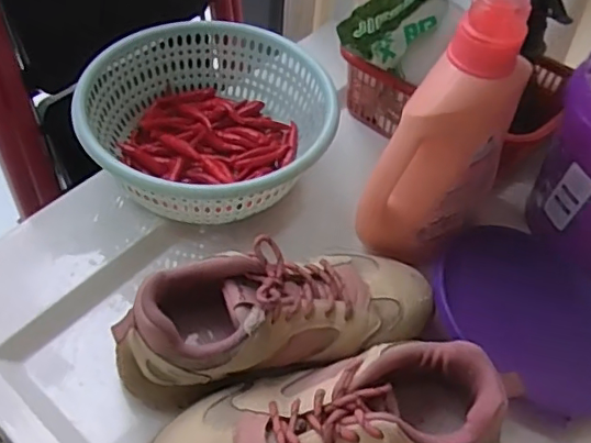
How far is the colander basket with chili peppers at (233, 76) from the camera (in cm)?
57.6
